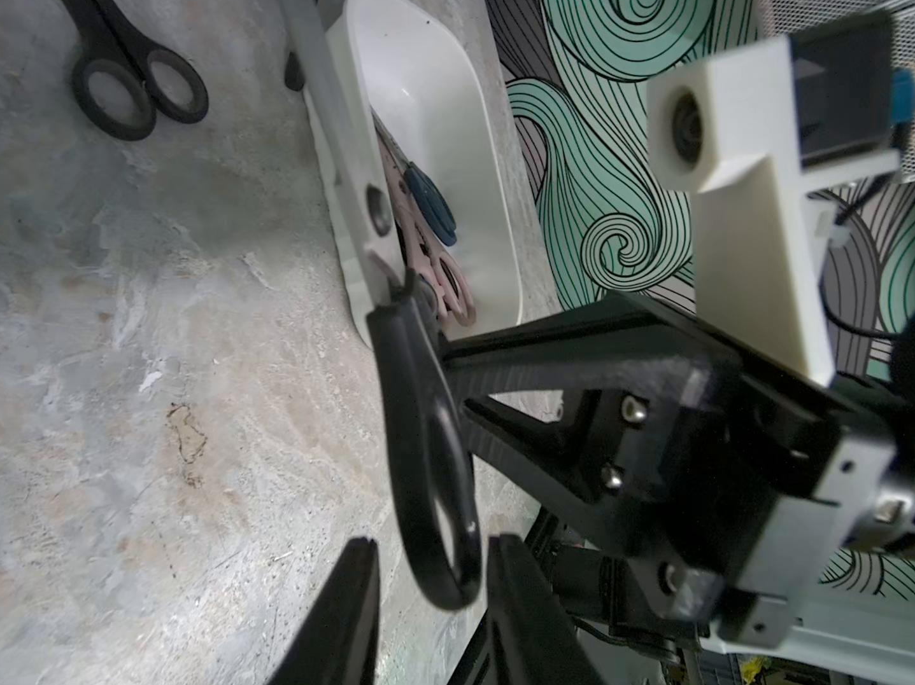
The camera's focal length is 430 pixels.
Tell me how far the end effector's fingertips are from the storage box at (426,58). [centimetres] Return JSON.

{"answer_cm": 35.7}

